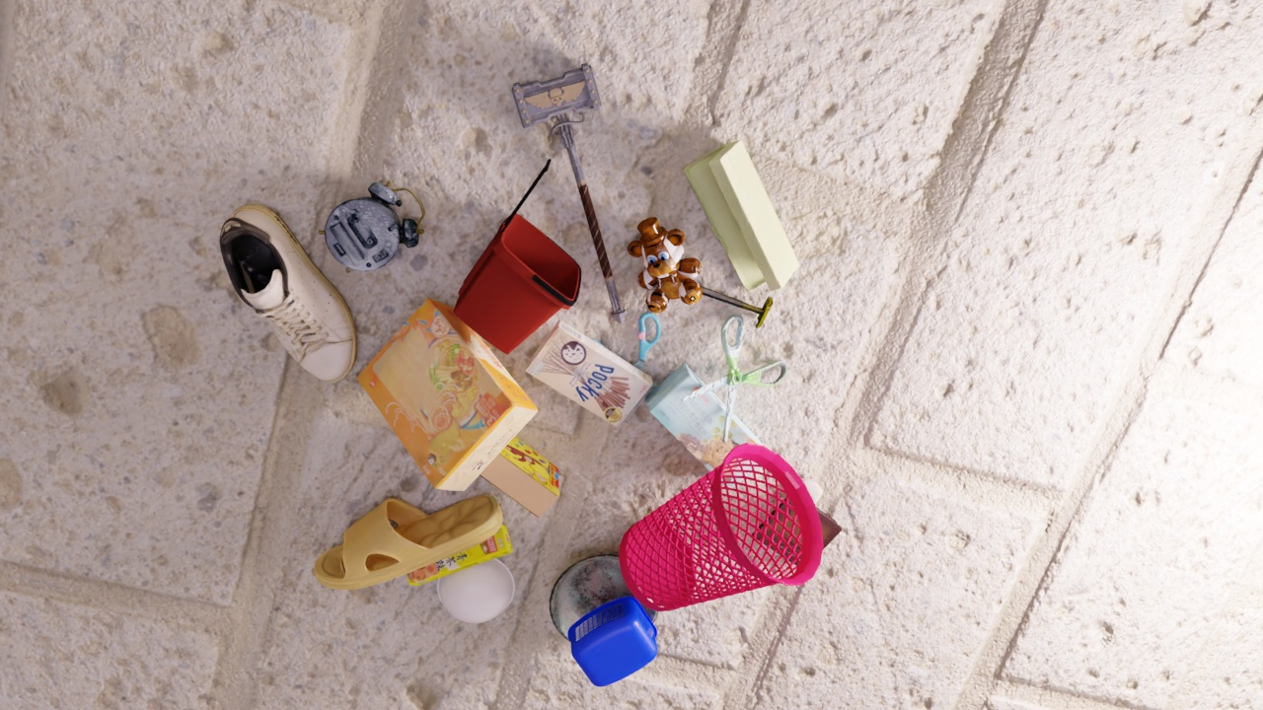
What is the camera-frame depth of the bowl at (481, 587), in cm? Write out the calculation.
Edge pixels: (443, 606), (514, 580)
True size parallel to the image plane ~ 10.8 cm
Apparent size = sqrt((514 - 443)**2 + (606 - 580)**2) = 76 px
Focal length ~ 910 px
Distance from the camera = focal length * true size / apparent size = 910 * 10.8 / 76 = 129.3 cm
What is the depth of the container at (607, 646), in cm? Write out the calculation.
Edge pixels: (577, 663), (651, 618)
True size parallel to the image plane ~ 12.0 cm
Apparent size = sqrt((651 - 577)**2 + (663 - 618)**2) = 87 px
Distance from the camera = focal length * true size / apparent size = 910 * 12.0 / 87 = 125.5 cm
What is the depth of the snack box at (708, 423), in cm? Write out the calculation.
Edge pixels: (681, 364), (757, 443)
True size parallel to the image plane ~ 14.8 cm
Apparent size = sqrt((757 - 681)**2 + (443 - 364)**2) = 110 px
Distance from the camera = focal length * true size / apparent size = 910 * 14.8 / 110 = 122.4 cm
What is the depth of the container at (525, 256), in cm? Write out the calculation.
Edge pixels: (550, 160), (504, 353)
True size parallel to the image plane ~ 23.8 cm
Apparent size = sqrt((550 - 504)**2 + (353 - 160)**2) = 198 px
Distance from the camera = focal length * true size / apparent size = 910 * 23.8 / 198 = 109.4 cm
